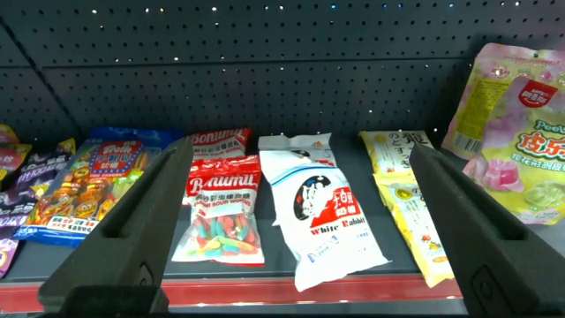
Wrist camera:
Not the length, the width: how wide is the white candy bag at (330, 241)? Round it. 12 cm
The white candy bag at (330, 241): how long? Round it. 18 cm
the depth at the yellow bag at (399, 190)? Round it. 48 cm
